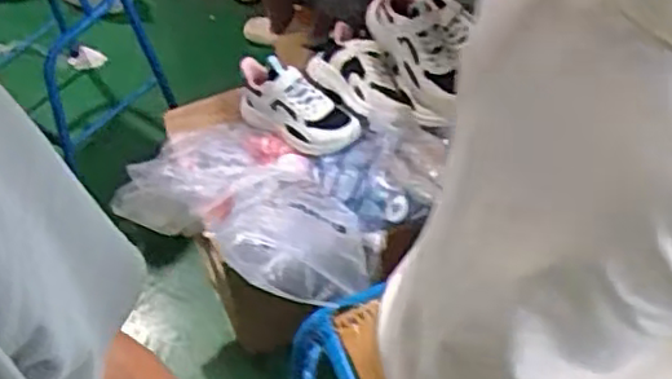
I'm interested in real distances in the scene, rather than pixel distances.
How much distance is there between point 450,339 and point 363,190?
609mm

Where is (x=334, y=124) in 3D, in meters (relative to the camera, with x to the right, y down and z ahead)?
(-0.003, -0.113, 1.369)

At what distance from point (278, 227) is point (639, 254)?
27.21 inches

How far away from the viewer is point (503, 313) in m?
0.63

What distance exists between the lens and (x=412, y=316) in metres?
0.74

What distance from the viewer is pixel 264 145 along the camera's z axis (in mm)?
1436

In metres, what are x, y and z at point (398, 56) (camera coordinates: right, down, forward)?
(0.111, -0.235, 1.385)

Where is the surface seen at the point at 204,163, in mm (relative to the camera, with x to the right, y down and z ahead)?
(-228, -45, 1367)

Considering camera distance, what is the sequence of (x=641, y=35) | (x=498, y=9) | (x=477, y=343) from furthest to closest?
(x=477, y=343)
(x=498, y=9)
(x=641, y=35)

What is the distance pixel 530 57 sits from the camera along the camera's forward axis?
1.801 ft

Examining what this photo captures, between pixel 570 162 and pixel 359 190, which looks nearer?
pixel 570 162

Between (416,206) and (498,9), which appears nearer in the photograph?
(498,9)

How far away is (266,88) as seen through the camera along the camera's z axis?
1410mm

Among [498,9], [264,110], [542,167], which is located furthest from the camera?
[264,110]

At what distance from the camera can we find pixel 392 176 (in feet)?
4.30

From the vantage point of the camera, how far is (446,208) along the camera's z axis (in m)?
0.66

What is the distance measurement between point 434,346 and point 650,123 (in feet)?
1.10

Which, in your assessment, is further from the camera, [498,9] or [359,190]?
[359,190]

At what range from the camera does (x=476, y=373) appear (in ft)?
2.31

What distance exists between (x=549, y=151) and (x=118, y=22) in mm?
1874

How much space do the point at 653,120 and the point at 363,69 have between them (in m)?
1.00

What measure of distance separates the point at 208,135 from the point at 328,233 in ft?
1.19

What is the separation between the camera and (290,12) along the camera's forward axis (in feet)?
7.06
